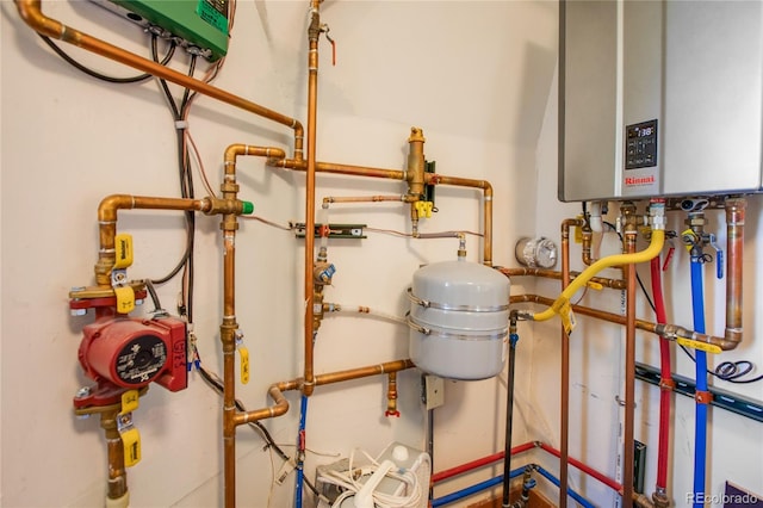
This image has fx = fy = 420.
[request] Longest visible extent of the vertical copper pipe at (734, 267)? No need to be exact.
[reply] roughly 13 inches
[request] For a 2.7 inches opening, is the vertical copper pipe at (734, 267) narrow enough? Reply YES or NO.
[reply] YES
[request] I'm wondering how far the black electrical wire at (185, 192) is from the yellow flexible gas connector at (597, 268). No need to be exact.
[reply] roughly 40 inches
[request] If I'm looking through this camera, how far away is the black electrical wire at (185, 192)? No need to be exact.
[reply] roughly 37 inches
